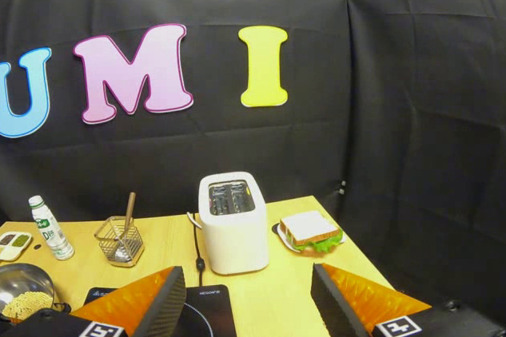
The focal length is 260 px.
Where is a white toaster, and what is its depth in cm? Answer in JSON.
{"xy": [231, 203], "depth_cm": 49.8}
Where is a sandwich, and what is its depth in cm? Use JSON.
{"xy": [312, 232], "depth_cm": 51.9}
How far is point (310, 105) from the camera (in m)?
0.914
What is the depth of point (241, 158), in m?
0.902
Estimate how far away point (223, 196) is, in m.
0.530
